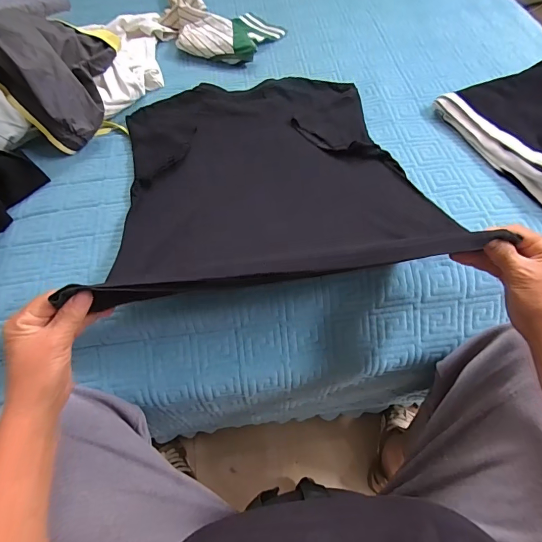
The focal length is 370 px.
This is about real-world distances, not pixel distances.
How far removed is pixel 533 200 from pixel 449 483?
0.445 m

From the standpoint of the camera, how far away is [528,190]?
23.36 inches

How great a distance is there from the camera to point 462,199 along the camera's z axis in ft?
1.949

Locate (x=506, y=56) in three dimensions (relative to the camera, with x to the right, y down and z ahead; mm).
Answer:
(520, -474, 811)

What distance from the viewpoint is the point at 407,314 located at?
548 mm

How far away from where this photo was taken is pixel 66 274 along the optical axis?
1.768 ft

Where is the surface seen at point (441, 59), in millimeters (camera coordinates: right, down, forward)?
(382, -472, 822)

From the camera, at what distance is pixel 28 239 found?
57.7cm

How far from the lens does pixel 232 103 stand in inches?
29.84

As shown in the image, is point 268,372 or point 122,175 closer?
point 268,372

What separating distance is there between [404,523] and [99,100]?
769mm

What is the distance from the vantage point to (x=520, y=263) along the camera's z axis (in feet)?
1.267

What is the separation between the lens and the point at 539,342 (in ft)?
1.245

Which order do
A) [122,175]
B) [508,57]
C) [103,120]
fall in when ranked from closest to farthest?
[122,175], [103,120], [508,57]

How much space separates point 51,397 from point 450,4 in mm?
1230

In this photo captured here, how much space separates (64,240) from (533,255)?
0.633m

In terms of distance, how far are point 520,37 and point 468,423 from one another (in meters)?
0.905

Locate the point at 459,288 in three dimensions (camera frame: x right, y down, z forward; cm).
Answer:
(27.7, 2.6, 54.0)

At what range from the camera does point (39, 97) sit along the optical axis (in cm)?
61.4

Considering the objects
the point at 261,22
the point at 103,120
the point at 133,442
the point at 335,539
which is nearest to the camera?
the point at 335,539

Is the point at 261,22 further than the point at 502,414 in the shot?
Yes

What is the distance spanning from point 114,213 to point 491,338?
59.4 centimetres
